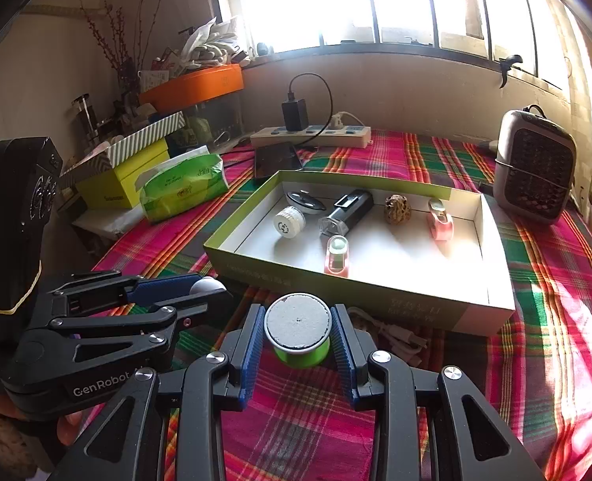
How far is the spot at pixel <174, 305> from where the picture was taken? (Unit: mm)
The spot at pixel <174, 305> is at a depth of 117 mm.
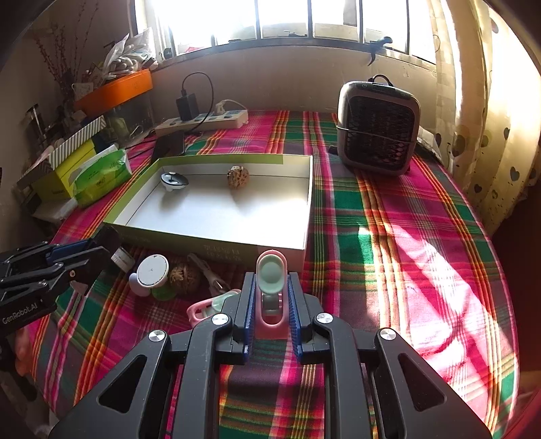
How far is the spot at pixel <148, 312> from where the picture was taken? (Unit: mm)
The spot at pixel <148, 312> is at a depth of 161 mm.
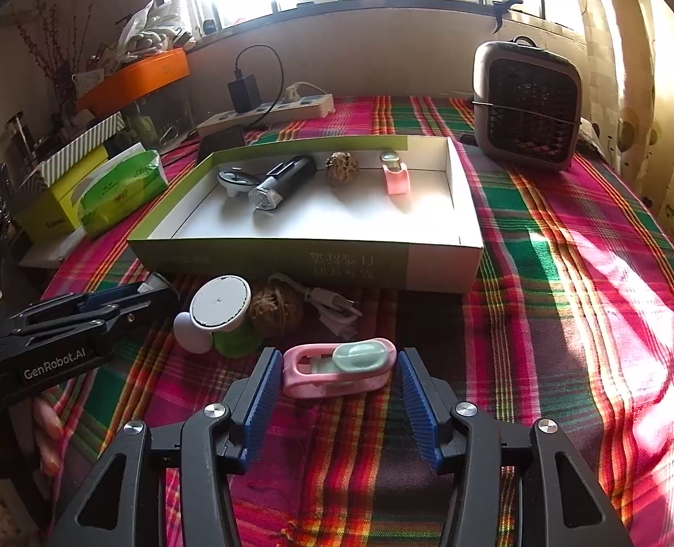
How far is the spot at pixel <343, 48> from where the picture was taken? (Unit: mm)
The spot at pixel <343, 48> is at a depth of 445 mm.
